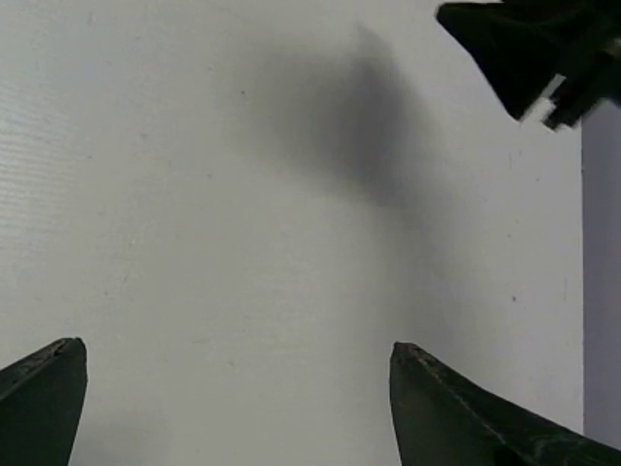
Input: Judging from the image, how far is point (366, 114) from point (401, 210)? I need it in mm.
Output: 72mm
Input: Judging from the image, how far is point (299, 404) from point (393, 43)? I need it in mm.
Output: 260mm
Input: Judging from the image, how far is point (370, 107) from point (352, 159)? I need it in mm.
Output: 43mm
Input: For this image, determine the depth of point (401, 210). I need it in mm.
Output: 432mm
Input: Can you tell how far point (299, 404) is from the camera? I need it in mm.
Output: 340mm
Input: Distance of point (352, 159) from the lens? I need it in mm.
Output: 394mm
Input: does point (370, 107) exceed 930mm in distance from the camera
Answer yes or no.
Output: No
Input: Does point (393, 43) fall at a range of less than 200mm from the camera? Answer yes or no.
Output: No
